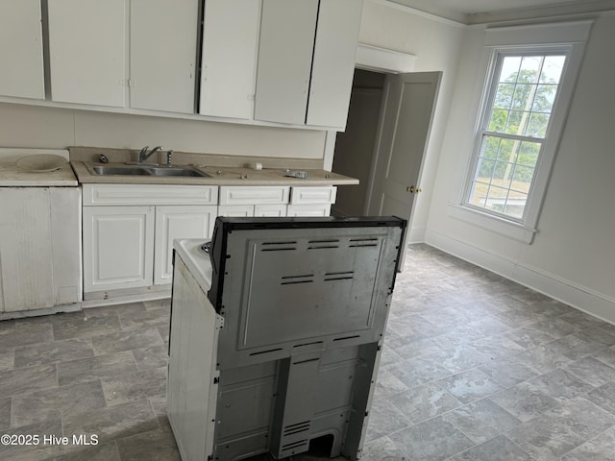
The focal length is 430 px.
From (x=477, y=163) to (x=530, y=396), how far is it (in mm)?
2887

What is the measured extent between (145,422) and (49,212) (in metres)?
1.41

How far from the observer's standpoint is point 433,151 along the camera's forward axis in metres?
5.05

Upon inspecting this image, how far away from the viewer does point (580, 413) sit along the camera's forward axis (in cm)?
243

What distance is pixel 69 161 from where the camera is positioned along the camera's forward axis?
10.1ft

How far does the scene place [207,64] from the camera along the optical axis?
3086mm

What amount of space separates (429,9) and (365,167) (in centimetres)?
184

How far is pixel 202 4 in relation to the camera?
297cm

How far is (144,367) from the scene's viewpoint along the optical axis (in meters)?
2.37

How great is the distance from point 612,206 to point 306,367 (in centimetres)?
342

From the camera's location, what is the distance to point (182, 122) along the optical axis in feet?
11.3

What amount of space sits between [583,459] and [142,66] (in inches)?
134

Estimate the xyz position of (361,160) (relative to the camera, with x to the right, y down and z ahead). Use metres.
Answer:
(0.69, -0.88, 5.42)

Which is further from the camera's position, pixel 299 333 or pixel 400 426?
pixel 400 426

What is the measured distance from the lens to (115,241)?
9.40ft

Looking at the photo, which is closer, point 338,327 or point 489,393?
point 338,327

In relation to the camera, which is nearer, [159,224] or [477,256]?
[159,224]

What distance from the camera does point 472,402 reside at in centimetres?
241

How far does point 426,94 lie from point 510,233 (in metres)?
1.69

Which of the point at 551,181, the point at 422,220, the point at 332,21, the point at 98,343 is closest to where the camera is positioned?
the point at 98,343

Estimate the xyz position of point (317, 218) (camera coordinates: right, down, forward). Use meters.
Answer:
(0.03, -0.04, 1.40)

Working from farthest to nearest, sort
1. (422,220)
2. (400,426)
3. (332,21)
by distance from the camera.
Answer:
(422,220), (332,21), (400,426)

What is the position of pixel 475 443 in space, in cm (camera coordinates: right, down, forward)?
(82, 104, 210)
